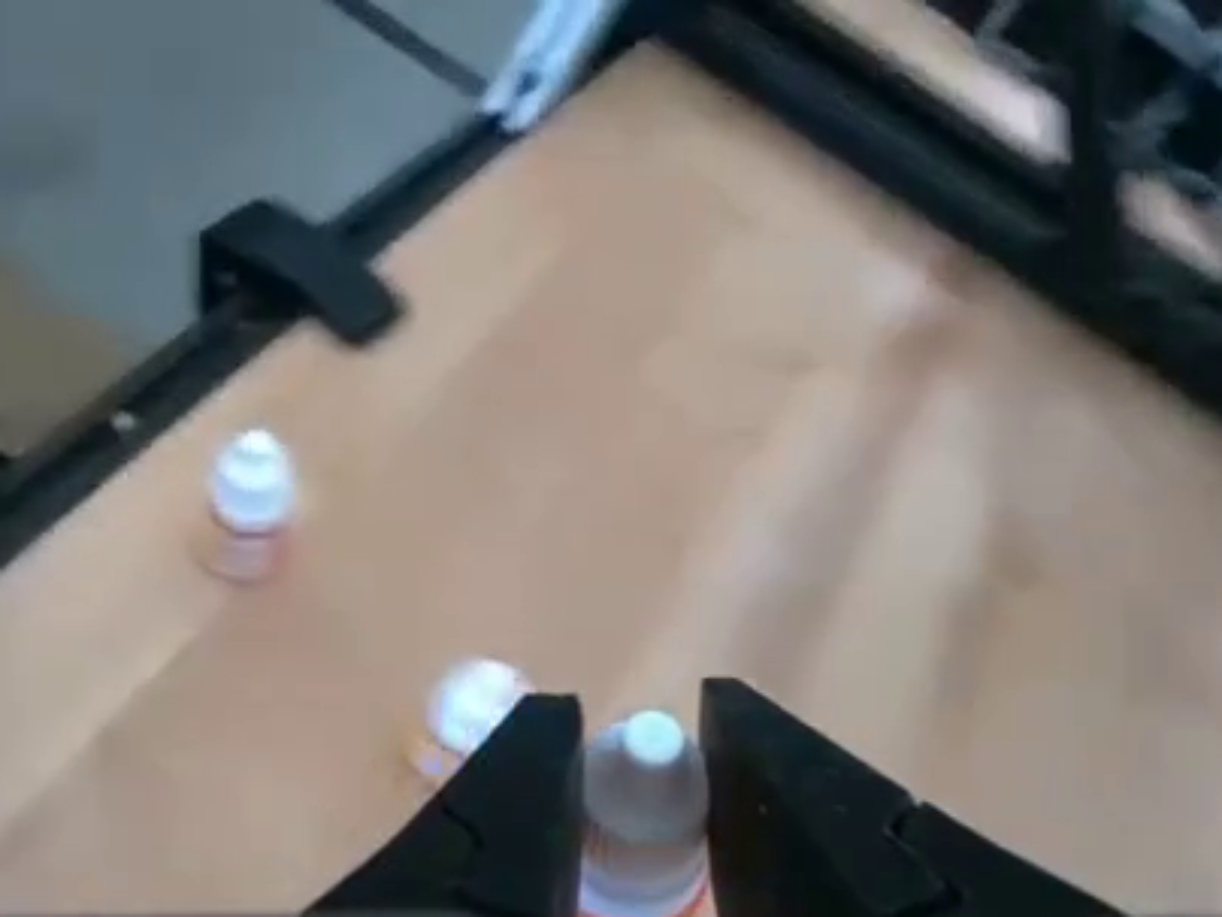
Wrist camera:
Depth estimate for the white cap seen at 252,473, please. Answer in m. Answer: 0.21
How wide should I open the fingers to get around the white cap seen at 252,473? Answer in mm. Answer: 20
